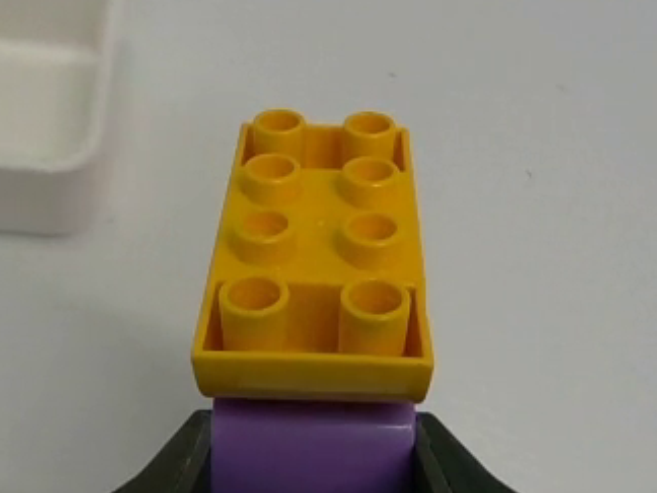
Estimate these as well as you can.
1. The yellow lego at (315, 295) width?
It's about 3.0 cm across.
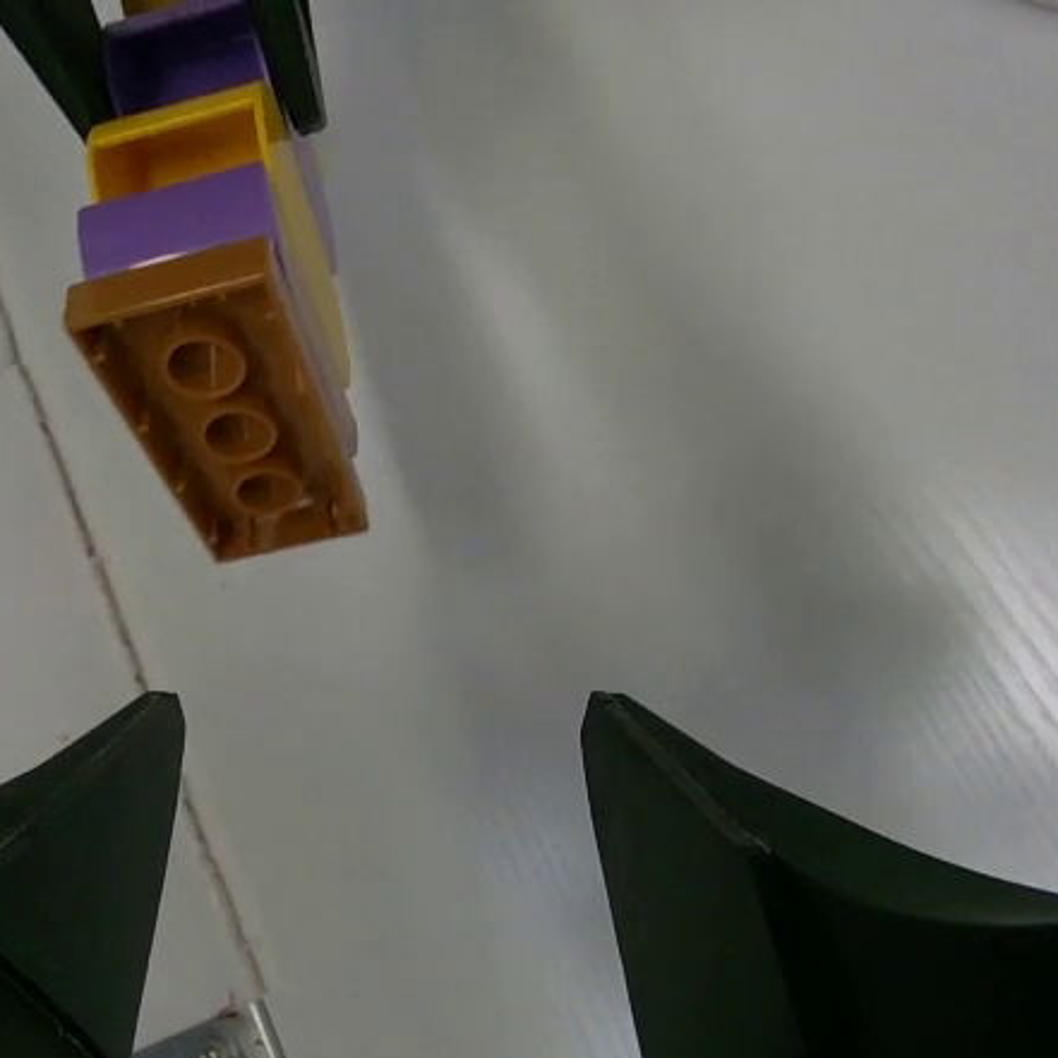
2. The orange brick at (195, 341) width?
It's about 3.2 cm across.
